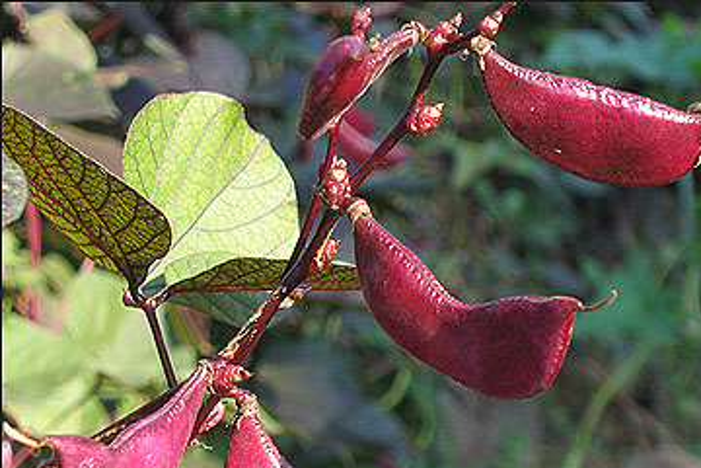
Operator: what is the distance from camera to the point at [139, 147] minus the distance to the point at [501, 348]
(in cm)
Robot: 7.5
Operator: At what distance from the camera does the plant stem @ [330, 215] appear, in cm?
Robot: 37.3
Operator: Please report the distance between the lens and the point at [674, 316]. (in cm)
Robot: 182.7
